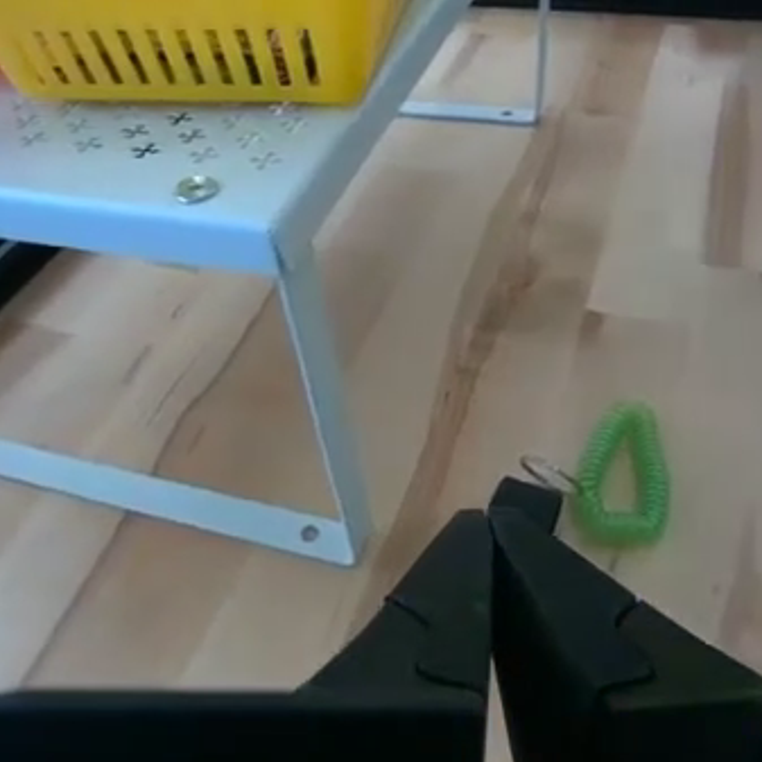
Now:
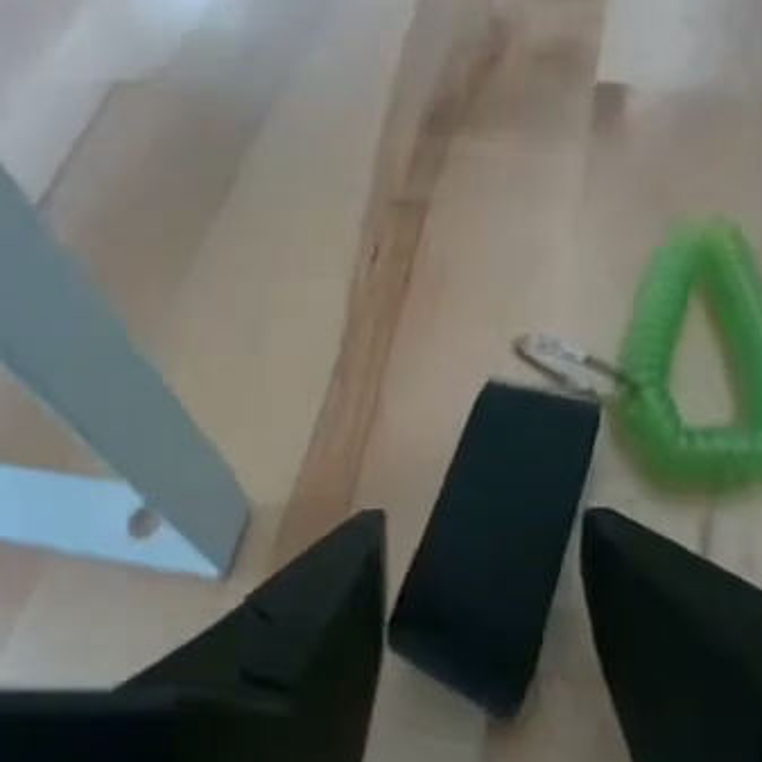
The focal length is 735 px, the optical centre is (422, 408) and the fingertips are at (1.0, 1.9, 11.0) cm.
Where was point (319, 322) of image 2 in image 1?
[412, 433]
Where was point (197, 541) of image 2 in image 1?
[341, 546]
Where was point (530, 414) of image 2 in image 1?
[526, 496]
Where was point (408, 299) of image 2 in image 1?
[463, 426]
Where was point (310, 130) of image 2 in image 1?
[411, 315]
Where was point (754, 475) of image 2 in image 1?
[639, 539]
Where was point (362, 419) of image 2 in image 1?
[434, 489]
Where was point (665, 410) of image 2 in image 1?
[596, 502]
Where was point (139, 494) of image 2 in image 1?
[306, 517]
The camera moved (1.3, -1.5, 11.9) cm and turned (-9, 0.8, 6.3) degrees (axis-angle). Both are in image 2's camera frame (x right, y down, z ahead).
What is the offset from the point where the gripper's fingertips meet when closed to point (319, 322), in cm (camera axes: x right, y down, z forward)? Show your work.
Same point in image 1: (412, 433)
Lens distortion: small
Corrected for the turn = (412, 433) rotated by (9, -0.8, -6.3) degrees = (398, 319)
Shift in x = 398 − 319 = 79 px
Pixels from centre = 398 − 422 = -24 px
Depth = (focal length × move right − pixels from centre × move ahead) / shift = (735 × 1.3 − (-24) × 11.9) / 79 = (955.5 − (-285.6)) / 79 = 1241.1 / 79 = 15.7 cm
Right of the camera = (x − centre x) × depth / focal length = (319 − 422) × 15.7 / 735 = -2.2 cm
Down from the camera = (y − centre y) × depth / focal length = (322 − 408) × 15.7 / 735 = -1.8 cm
From the fingertips = (right, down, depth) − fingertips = (-2.2, -1.8, 15.7) − (1.0, 1.9, 11.0) = (-3.2, -3.7, 4.7) cm
Would closing now pinch that exact spot? no
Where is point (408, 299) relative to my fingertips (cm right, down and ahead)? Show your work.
Same point in image 1: (463, 426)
Lens distortion: small
Corrected for the turn = (463, 426) rotated by (9, -0.8, -6.3) degrees = (448, 306)
Shift in x = 448 − 408 = 40 px
Pixels from centre = 448 − 422 = 26 px
Depth = (focal length × move right − pixels from centre × move ahead) / shift = (735 × 1.3 − 26 × 11.9) / 40 = (955.5 − 309.4) / 40 = 646.1 / 40 = 16.2 cm
Right of the camera = (x − centre x) × depth / focal length = (408 − 422) × 16.2 / 735 = -0.3 cm
Down from the camera = (y − centre y) × depth / focal length = (299 − 408) × 16.2 / 735 = -2.4 cm
From the fingertips = (right, down, depth) − fingertips = (-0.3, -2.4, 16.2) − (1.0, 1.9, 11.0) = (-1.3, -4.3, 5.2) cm
Would closing now pinch that exact spot? no
